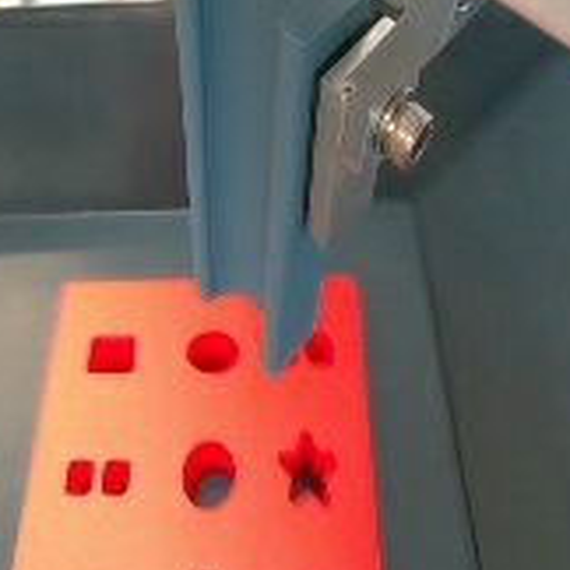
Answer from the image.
please estimate depth for point x=311, y=219
(in m) -> 0.135
please estimate depth for point x=12, y=431
(in m) -> 0.425
please estimate depth for point x=89, y=8
(in m) -> 0.406
please estimate depth for point x=515, y=508
(in m) -> 0.383
please estimate depth for point x=138, y=212
(in m) -> 0.519
please estimate depth for point x=138, y=420
(in m) -> 0.381
Looking at this photo, what's the depth of point x=153, y=561 (m)? -> 0.342
